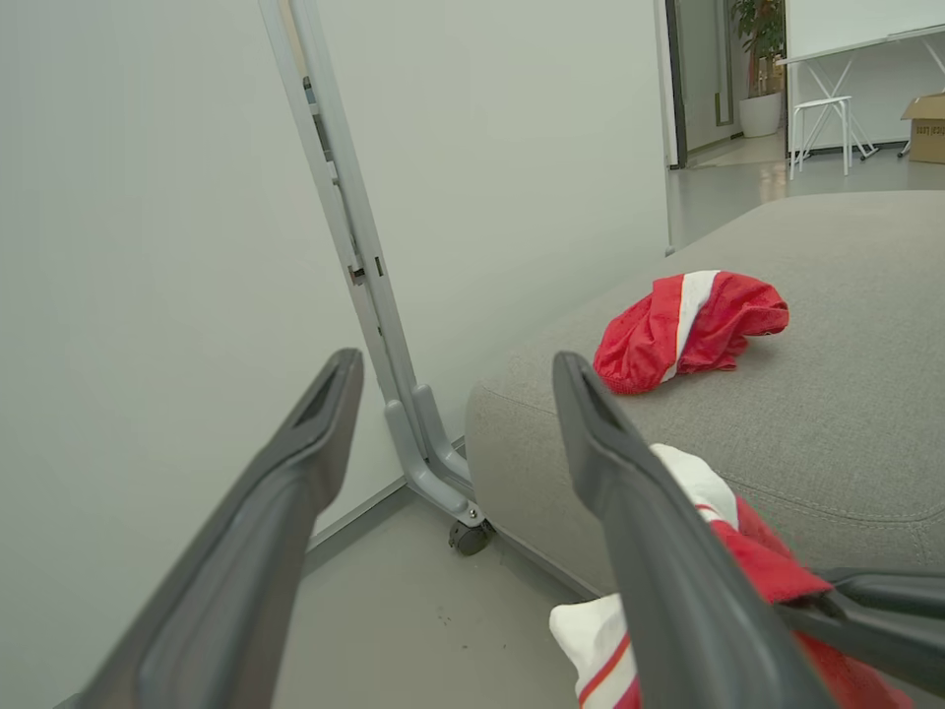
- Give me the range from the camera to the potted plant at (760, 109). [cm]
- 433.6 centimeters.
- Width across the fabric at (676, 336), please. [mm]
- 111 millimeters or so.
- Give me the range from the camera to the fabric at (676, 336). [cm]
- Approximately 49.9 centimeters.
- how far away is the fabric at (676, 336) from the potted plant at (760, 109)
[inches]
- They're about 202.2 inches apart.
